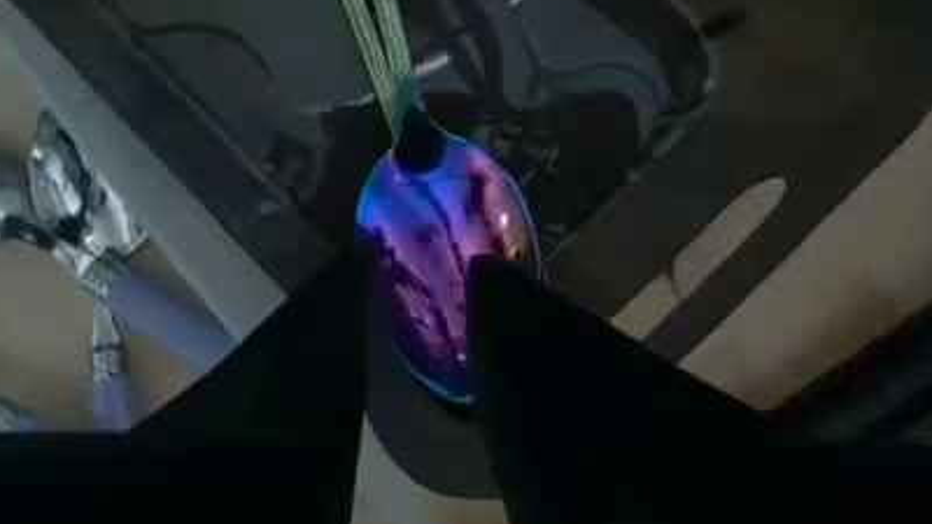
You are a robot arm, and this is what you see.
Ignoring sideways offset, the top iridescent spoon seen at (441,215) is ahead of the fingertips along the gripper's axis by 2.0 in.
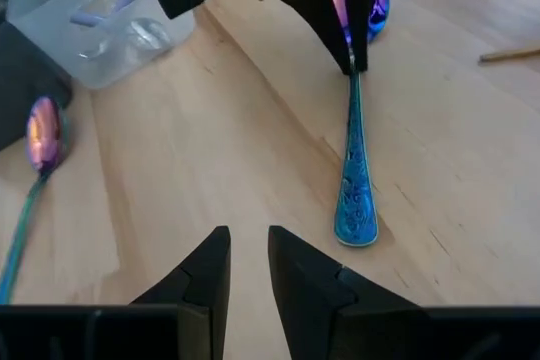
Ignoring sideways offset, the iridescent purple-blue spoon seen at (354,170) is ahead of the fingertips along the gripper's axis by 2.7 in.
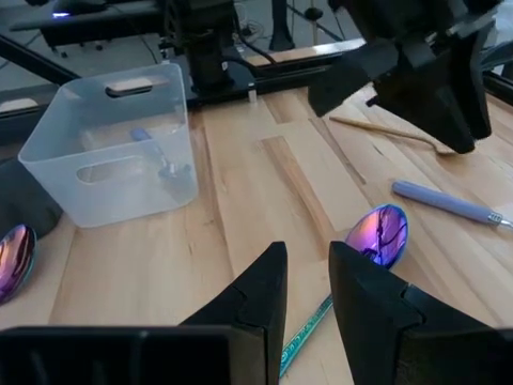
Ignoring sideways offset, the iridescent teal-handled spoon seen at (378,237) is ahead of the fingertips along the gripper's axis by 5.3 in.
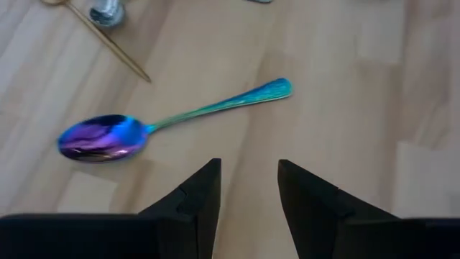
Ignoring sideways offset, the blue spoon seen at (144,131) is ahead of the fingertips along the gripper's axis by 3.6 in.
